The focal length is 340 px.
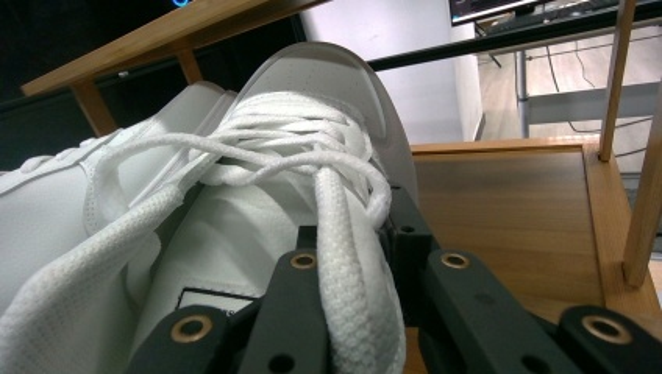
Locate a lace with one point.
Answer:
(344, 257)

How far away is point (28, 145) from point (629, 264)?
1.36 meters

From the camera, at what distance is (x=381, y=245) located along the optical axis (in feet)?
0.28

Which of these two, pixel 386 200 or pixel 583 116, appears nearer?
pixel 386 200

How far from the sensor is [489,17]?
4.873 ft

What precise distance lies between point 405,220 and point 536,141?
0.996ft

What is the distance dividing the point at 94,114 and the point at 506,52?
1162 millimetres

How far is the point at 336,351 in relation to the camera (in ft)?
0.18

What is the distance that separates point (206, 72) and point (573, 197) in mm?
1522

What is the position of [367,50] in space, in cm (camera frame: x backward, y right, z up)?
(-172.3, 19.0, 69.2)

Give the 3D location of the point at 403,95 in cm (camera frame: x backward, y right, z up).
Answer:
(-179.0, 38.7, 47.9)

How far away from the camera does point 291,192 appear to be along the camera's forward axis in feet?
0.40

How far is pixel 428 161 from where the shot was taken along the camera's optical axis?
1.182ft

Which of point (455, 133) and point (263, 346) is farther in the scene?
point (455, 133)

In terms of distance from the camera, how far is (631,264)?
0.555 feet

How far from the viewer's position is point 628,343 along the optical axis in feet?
0.17

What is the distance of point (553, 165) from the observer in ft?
0.94

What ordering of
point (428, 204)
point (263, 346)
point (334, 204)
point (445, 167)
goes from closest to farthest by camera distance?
point (263, 346) < point (334, 204) < point (428, 204) < point (445, 167)
